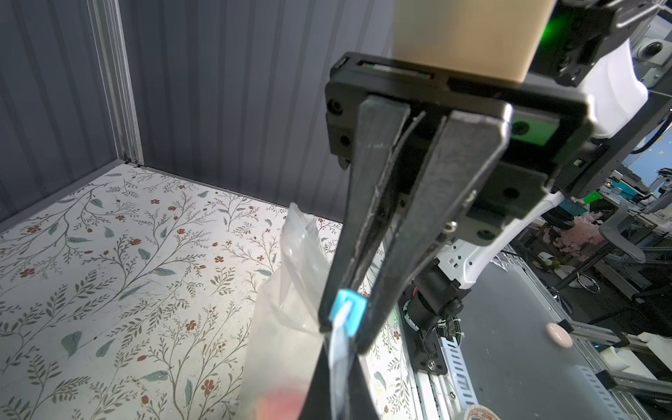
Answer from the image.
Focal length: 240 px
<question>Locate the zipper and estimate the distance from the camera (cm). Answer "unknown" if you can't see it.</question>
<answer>(x=340, y=363), 6.9 cm</answer>
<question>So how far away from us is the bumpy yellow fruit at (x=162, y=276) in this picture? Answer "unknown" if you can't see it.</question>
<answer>unknown</answer>
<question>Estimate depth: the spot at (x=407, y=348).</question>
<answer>44.8 cm.</answer>
